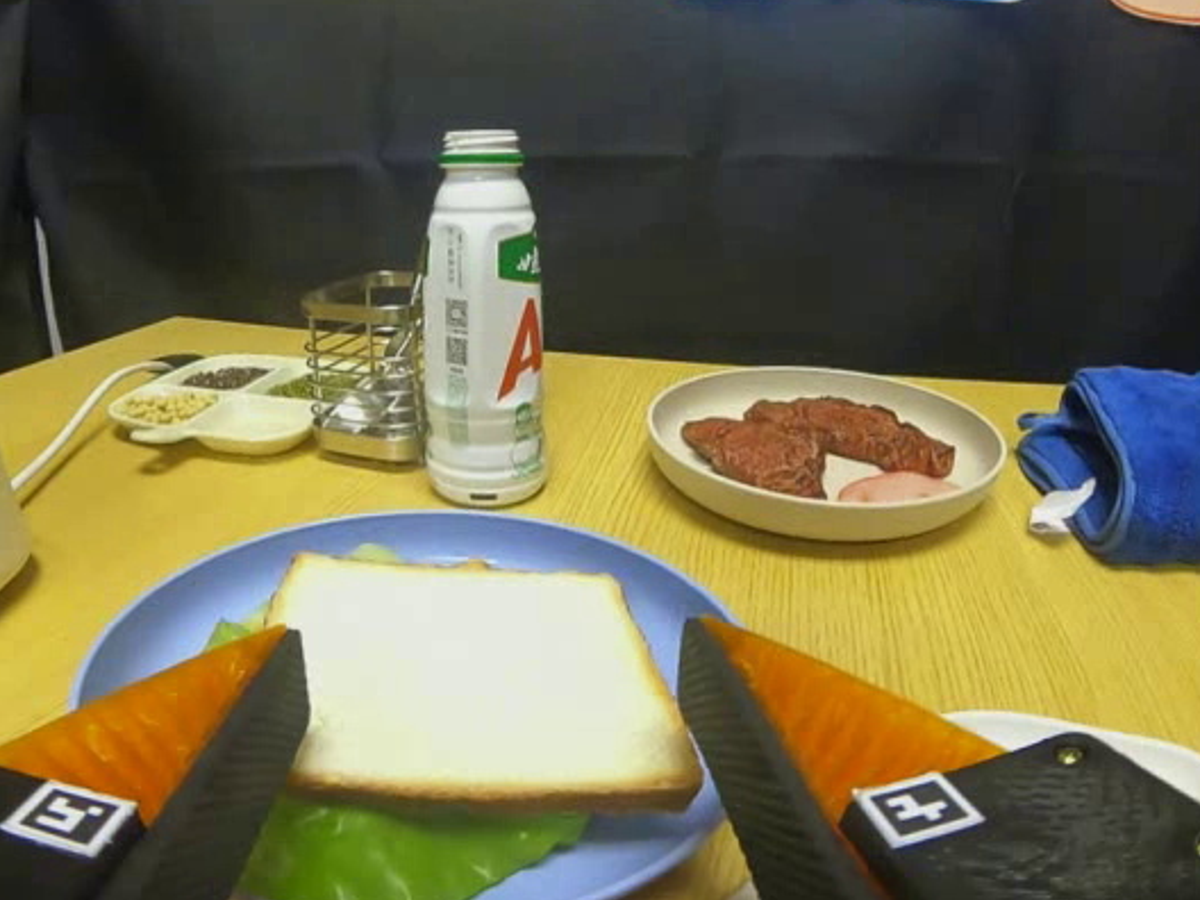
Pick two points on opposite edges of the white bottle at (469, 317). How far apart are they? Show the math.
Real span: about 5.6 cm
Edge pixels: (422, 319), (542, 316)
Apparent span = sqrt((542 - 422)^2 + (319 - 316)^2) = 120 px
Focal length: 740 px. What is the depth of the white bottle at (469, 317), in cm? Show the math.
Distance from the camera = focal length * real span / apparent span = 740 * 5.6 / 120 = 34.5 cm
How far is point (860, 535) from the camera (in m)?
0.30
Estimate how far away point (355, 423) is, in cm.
41.9
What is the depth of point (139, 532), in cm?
32.9
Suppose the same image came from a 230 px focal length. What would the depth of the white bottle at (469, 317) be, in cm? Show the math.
Distance from the camera = focal length * real span / apparent span = 230 * 5.6 / 120 = 10.7 cm
